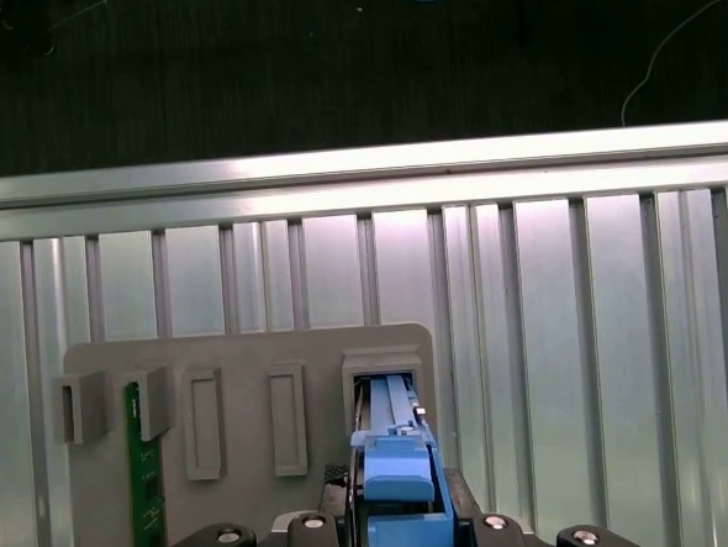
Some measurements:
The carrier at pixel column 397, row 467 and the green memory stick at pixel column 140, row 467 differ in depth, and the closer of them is the carrier.
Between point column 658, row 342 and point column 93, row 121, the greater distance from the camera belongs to point column 93, row 121.
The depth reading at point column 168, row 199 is 28 cm.
